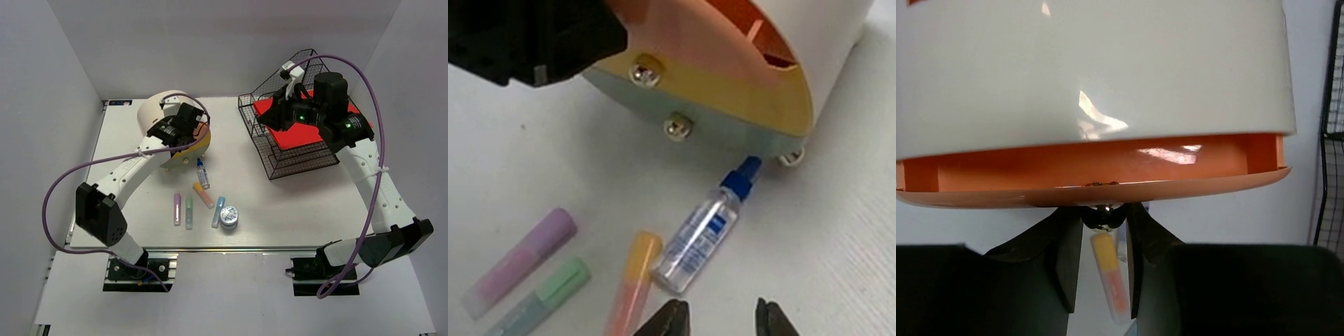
Find out if the surface at [730, 299] is farther than 100 cm from the camera
Reply YES or NO.
Answer:
NO
Find out if the surface at [894, 147] is farther than 30 cm from the camera
Reply YES or NO.
Answer:
YES
Find out if the surface at [512, 89] is farther than 100 cm from the camera
Reply YES or NO.
Answer:
NO
